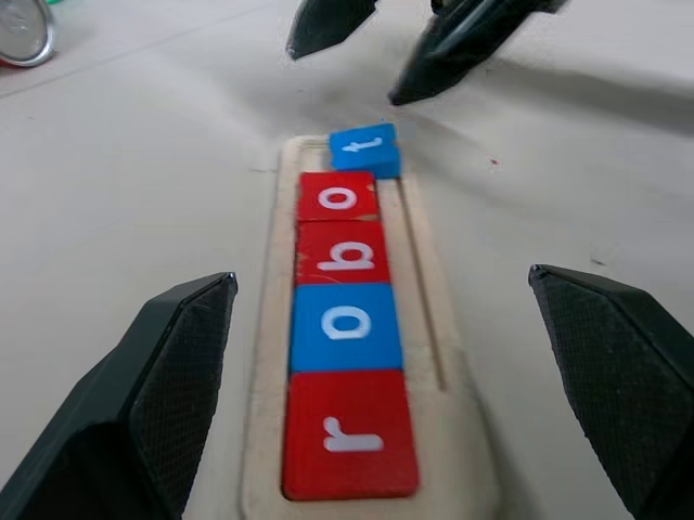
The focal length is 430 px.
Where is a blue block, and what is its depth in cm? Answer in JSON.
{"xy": [345, 322], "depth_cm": 13.2}
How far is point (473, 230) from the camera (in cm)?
17.5
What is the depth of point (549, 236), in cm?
17.2
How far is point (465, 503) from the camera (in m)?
0.105
